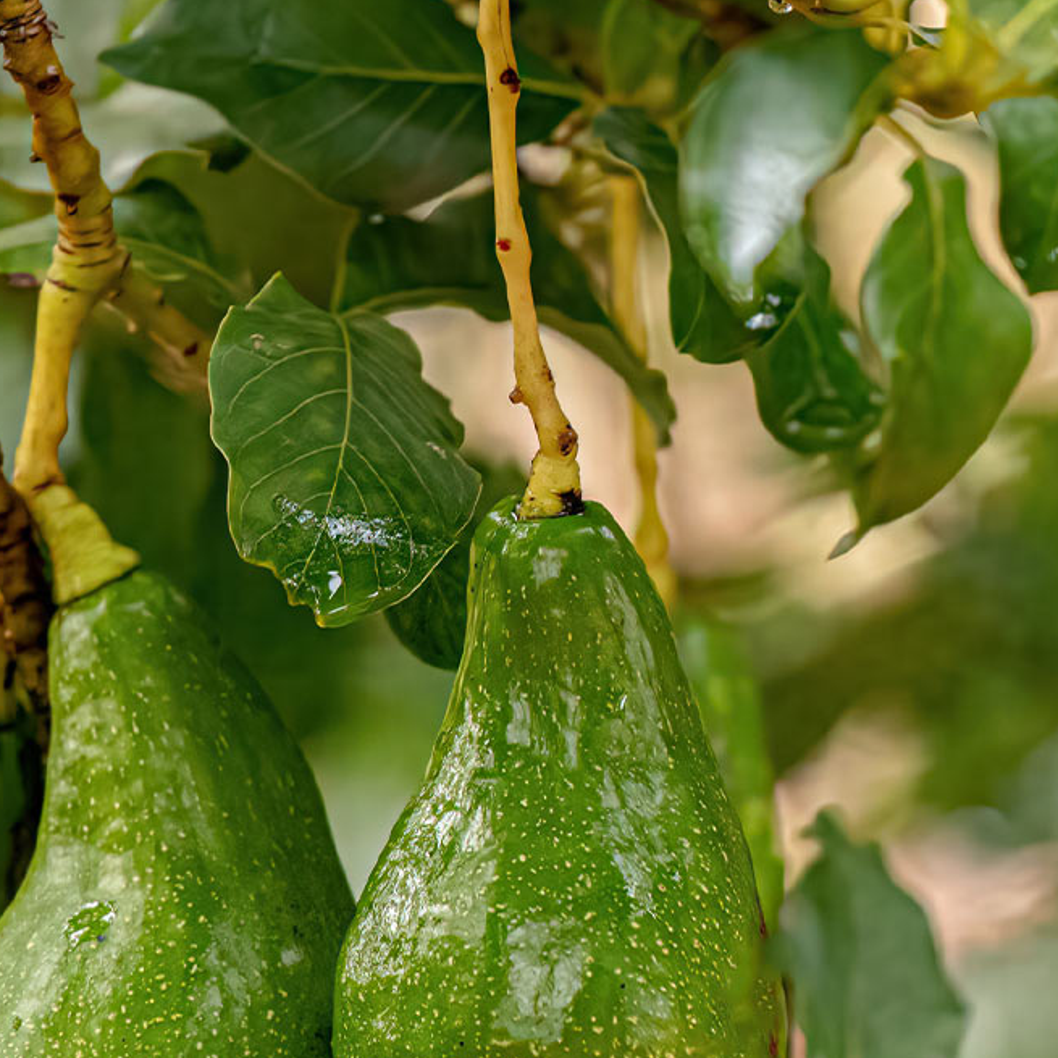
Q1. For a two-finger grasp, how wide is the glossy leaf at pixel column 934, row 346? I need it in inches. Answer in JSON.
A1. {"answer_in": 1.1}

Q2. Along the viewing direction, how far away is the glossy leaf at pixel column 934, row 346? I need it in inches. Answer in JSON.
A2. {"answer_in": 18.7}

